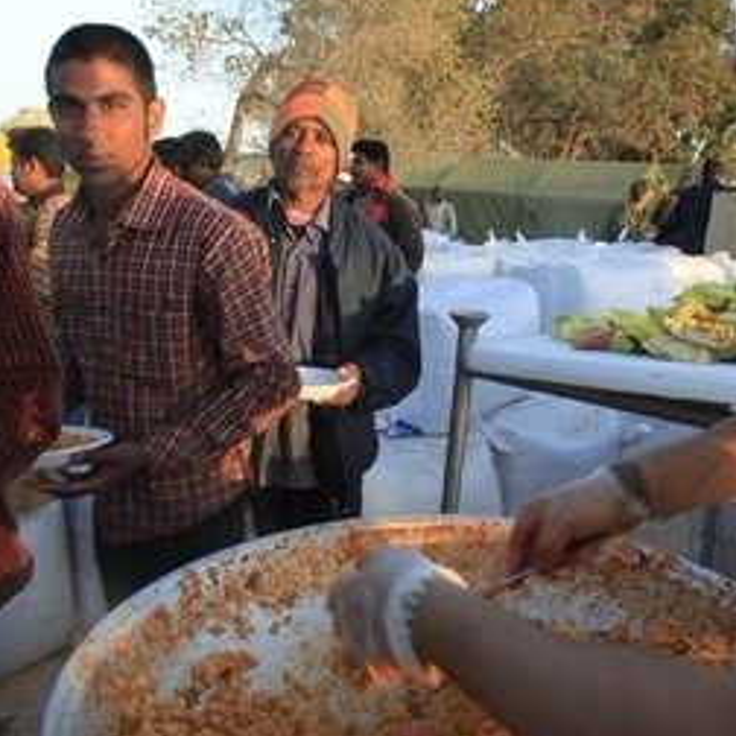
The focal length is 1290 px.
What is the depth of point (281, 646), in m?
1.286
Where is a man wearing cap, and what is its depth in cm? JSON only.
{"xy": [328, 313], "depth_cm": 249.0}
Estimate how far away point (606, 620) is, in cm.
132.0
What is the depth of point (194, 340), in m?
1.933
